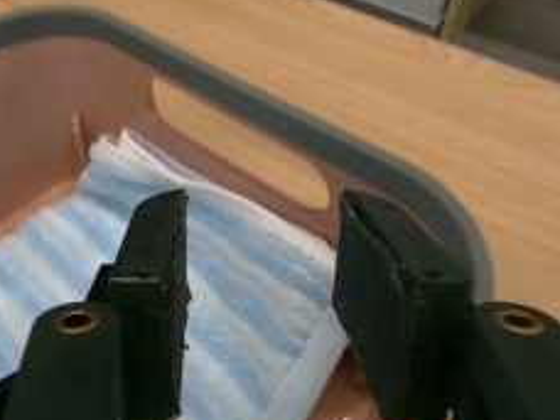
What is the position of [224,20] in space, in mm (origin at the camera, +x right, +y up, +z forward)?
(-38, 128, 358)

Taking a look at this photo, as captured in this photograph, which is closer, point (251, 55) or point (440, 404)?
point (440, 404)

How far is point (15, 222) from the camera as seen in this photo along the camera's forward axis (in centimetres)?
23.2

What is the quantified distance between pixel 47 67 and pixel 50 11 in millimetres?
23

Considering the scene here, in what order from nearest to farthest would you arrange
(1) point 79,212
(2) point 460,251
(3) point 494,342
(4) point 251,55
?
(3) point 494,342 → (2) point 460,251 → (1) point 79,212 → (4) point 251,55

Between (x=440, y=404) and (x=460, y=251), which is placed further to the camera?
(x=460, y=251)

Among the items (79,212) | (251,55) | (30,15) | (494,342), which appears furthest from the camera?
(251,55)

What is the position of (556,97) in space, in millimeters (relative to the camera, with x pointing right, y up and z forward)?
(154, 64, 319)

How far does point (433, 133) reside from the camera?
11.52 inches

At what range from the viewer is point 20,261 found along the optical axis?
19.2cm

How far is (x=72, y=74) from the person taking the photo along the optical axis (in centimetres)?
20.9

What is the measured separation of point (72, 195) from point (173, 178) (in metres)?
0.075

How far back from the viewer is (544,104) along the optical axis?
314 millimetres

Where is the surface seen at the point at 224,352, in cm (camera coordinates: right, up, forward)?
(-1.8, -4.7, 17.5)

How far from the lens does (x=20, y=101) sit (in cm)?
20.8

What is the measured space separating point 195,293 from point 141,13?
0.248m

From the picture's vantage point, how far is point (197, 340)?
17.9cm

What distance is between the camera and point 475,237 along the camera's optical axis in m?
0.133

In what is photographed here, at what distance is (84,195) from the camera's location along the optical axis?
0.715 feet

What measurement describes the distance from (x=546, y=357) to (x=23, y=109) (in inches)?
8.16

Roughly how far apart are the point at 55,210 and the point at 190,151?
65 millimetres

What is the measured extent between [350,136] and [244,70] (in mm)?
184

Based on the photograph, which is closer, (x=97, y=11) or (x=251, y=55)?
(x=97, y=11)
